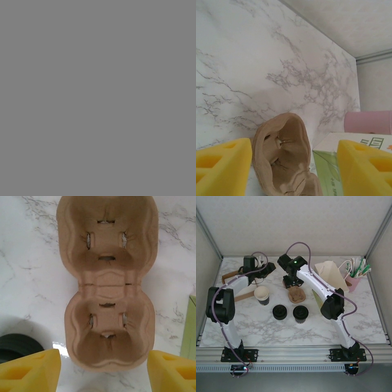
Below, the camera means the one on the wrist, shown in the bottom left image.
Aligning with the brown cup carrier @ (x=107, y=282). Lateral correction? Vertical correction, in m?
Answer:
right by 0.003 meters and up by 0.011 meters
Estimate how much forward motion is left before the fingertips draw level with the brown cup carrier @ (x=107, y=282). Use m.
Answer:
0.096 meters
